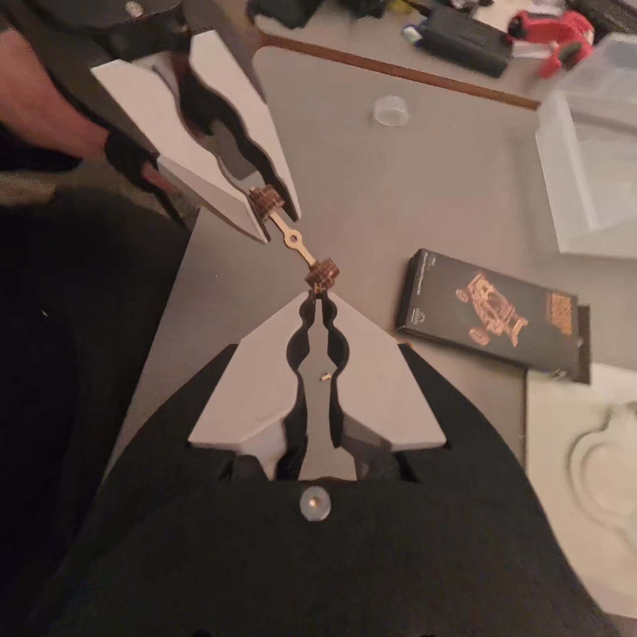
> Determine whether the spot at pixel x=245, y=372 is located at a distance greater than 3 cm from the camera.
yes
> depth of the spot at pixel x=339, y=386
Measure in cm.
about 7.9 cm
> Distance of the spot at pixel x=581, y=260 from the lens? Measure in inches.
about 13.2 in
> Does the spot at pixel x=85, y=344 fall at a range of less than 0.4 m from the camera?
yes
